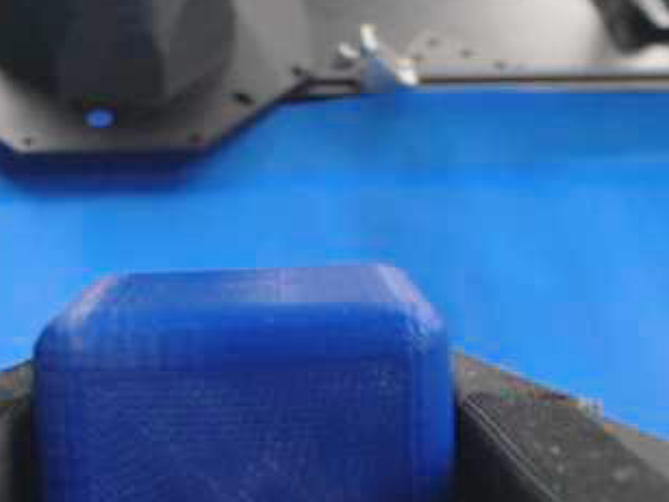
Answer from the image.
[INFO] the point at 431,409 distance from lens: 13.1 cm.
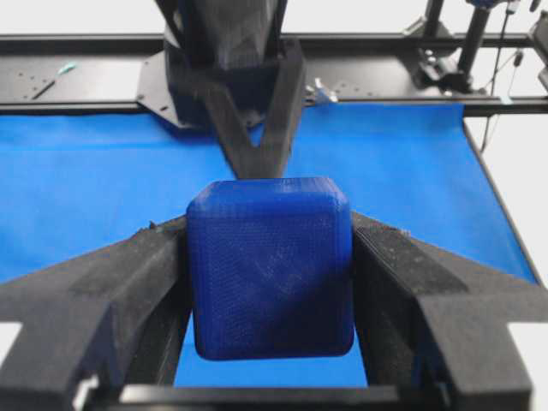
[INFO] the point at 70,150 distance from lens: 63.9 cm.
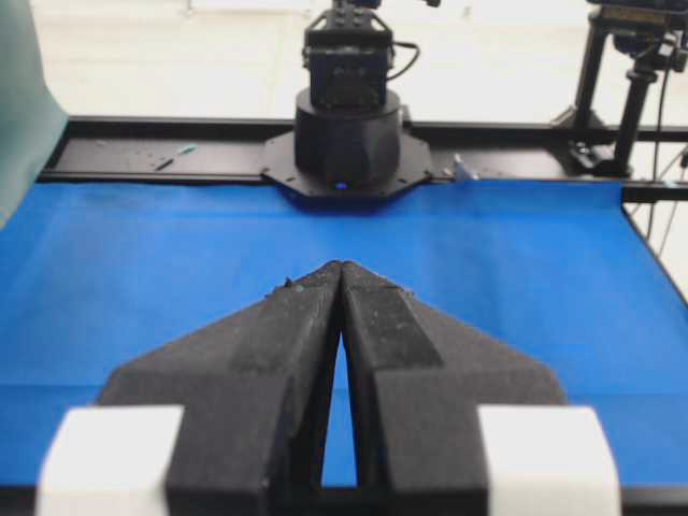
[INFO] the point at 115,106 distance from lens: 242.0 cm.
